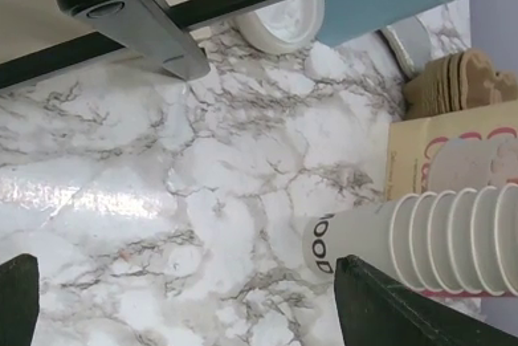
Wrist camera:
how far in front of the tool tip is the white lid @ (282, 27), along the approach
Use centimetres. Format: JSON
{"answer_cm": 37.2}
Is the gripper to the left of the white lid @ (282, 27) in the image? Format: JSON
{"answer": true}
